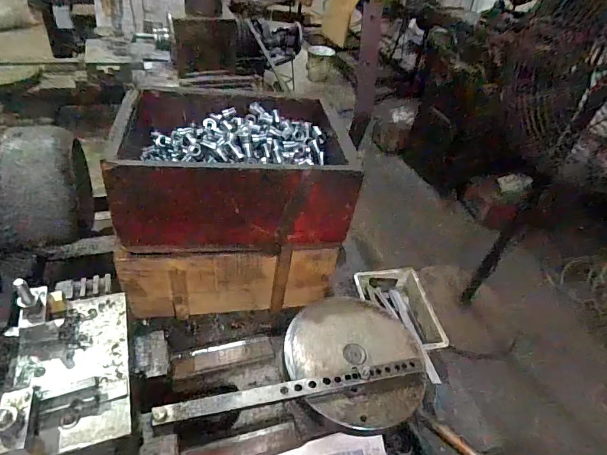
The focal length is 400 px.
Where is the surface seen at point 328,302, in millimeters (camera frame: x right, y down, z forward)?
(36, 111, 590)

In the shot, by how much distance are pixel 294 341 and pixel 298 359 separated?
2.7 centimetres

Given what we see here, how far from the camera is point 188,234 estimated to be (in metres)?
0.59

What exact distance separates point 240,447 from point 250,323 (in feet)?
0.92

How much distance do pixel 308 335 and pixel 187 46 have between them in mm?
980

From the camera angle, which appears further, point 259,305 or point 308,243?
point 259,305

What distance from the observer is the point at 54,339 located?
1.421 feet

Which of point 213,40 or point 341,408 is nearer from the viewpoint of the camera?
point 341,408

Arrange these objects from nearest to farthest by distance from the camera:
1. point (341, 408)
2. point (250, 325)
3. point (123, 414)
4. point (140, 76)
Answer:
point (123, 414), point (341, 408), point (250, 325), point (140, 76)

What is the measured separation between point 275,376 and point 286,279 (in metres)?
0.18

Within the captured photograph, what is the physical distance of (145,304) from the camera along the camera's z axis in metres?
0.66

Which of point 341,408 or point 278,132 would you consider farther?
point 278,132

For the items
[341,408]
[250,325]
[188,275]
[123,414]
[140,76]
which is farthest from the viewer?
[140,76]

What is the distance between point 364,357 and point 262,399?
0.15 meters

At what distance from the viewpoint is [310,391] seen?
47.9cm

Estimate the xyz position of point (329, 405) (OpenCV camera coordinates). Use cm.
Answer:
(3.0, 21.3, 47.7)

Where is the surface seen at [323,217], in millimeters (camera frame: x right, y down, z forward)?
(30, -15, 606)

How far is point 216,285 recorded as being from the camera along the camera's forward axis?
2.169 feet

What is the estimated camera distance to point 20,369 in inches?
15.95

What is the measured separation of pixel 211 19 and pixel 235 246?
0.84 meters

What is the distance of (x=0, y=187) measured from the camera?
54.5 centimetres

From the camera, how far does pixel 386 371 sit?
51.4 centimetres

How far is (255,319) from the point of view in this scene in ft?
2.38
